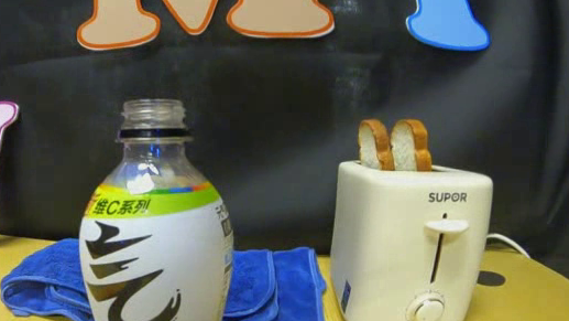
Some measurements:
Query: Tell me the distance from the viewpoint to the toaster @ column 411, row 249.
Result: 26.2 centimeters
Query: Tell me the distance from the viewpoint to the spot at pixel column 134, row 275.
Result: 9.6 centimeters
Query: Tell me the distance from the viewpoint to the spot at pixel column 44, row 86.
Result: 43.1 centimeters
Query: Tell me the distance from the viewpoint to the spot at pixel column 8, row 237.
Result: 44.9 centimeters
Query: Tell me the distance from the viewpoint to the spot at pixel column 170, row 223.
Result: 10.1 centimeters
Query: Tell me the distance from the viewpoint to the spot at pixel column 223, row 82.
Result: 49.4 centimeters
